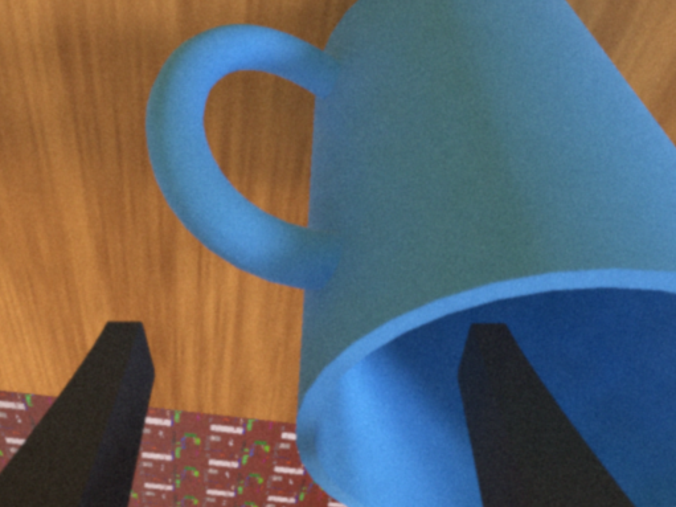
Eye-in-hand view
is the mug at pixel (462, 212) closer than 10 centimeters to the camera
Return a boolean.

True

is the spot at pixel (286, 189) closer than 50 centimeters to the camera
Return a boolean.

True

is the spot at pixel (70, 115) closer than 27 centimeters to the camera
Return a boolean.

True

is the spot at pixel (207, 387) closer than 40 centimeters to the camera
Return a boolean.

True

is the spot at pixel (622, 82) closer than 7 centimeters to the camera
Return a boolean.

False

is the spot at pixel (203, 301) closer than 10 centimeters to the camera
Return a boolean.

False

